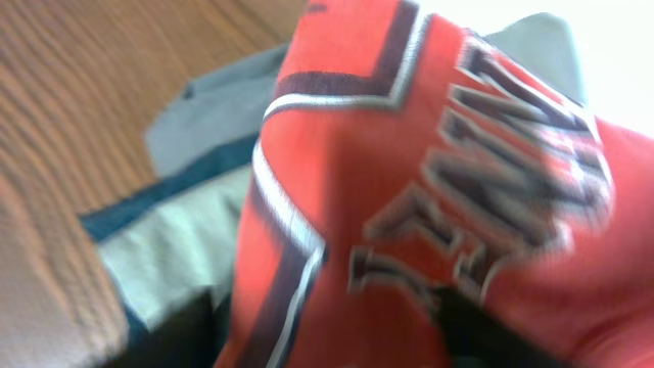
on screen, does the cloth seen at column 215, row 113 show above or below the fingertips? Above
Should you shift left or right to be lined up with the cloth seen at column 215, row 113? Left
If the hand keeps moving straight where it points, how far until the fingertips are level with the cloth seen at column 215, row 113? 0.15 m
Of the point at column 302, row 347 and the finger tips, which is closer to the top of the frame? The finger tips
